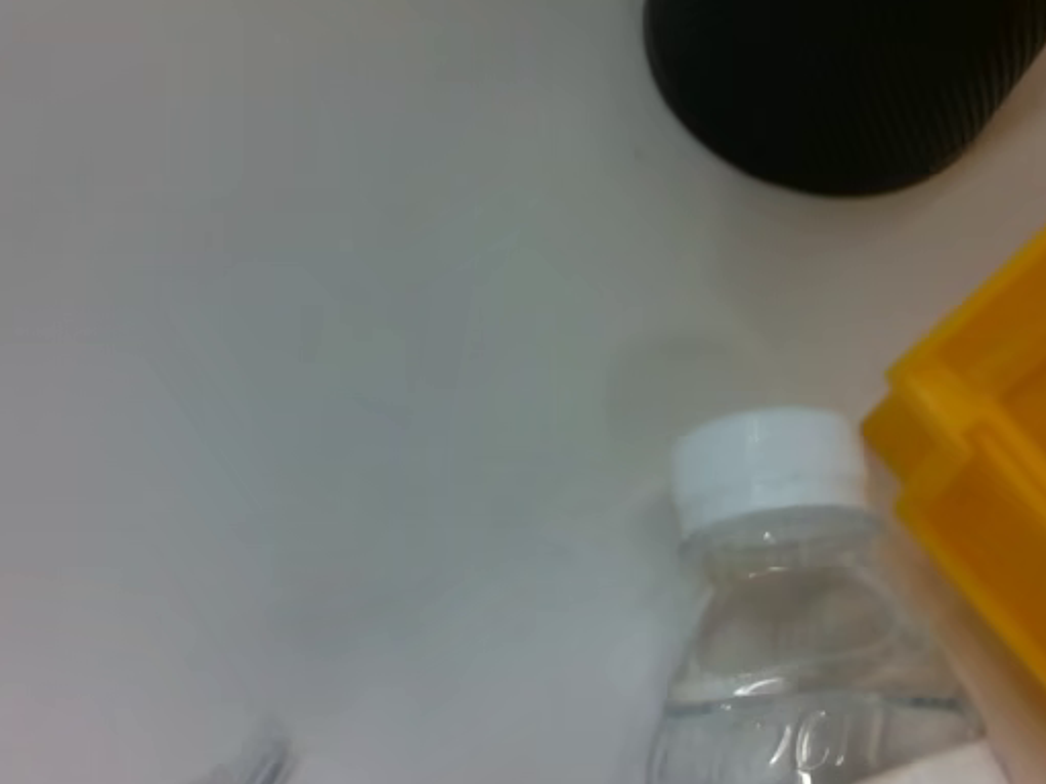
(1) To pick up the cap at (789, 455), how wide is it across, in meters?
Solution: Roughly 0.016 meters.
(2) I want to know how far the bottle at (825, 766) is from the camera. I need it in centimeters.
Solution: Roughly 18.9 centimeters.
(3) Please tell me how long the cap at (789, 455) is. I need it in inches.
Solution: Roughly 1.2 inches.
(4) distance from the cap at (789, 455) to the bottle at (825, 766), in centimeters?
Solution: Roughly 4.8 centimeters.
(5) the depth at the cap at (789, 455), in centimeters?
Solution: Roughly 19.9 centimeters.
